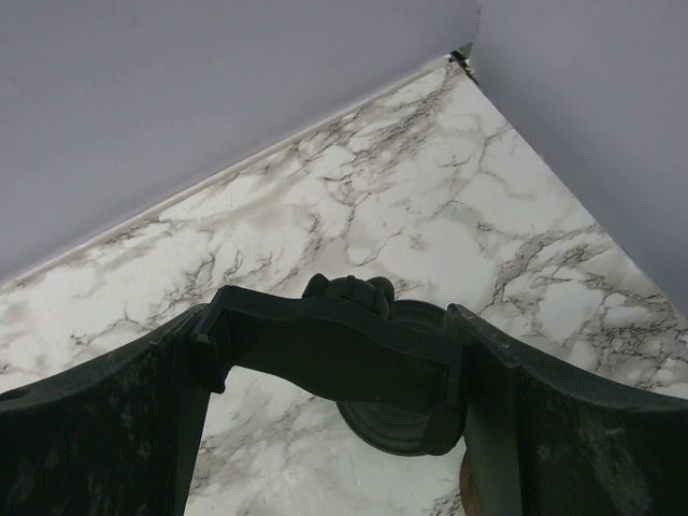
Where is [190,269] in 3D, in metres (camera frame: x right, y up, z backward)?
(-0.146, -0.008, -0.393)

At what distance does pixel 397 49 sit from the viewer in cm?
42.2

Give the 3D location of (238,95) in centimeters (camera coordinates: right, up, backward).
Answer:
(-9.8, 14.9, -37.6)

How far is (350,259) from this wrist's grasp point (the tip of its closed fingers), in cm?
23.0

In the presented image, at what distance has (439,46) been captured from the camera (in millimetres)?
447

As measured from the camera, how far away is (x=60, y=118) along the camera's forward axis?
12.37 inches

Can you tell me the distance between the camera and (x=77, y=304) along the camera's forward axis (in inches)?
15.52

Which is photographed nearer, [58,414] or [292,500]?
[58,414]

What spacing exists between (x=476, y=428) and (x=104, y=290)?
388 millimetres

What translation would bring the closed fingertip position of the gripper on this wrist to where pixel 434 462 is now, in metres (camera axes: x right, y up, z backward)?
(0.071, -0.130, -0.160)

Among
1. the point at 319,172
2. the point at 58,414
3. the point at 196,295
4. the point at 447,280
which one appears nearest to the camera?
the point at 58,414

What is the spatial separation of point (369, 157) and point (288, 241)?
0.115 metres

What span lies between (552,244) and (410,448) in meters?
0.207

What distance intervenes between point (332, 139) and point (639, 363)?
331mm

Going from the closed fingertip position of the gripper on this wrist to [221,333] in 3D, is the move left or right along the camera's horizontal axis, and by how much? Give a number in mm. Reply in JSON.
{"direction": "left", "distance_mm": 31}

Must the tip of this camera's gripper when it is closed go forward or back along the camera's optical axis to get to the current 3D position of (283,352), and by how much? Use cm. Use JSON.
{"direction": "back", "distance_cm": 2.6}

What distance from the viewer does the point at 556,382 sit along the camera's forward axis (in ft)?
0.256

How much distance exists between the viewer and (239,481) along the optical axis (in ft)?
1.054

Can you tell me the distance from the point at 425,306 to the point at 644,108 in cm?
22.0

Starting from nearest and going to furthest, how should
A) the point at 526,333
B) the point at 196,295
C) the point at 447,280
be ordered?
the point at 526,333 → the point at 447,280 → the point at 196,295

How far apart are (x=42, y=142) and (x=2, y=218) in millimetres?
92

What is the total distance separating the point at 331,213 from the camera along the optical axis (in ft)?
1.302

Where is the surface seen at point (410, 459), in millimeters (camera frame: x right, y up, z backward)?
(47, -148, -313)

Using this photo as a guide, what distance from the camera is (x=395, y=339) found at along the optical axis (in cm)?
11.7

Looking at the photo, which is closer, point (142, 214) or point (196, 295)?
point (196, 295)

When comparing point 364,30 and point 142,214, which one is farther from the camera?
point 142,214

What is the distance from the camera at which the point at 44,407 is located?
0.211 ft
